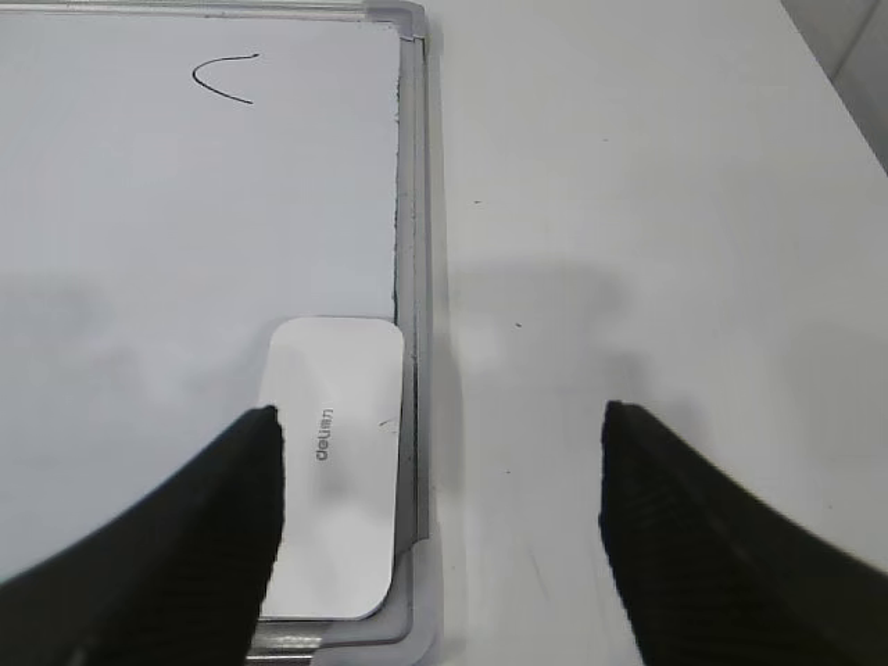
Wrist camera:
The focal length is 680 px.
[INFO] the white eraser at pixel (342, 458) distance (gripper tips) (centimetres): 17
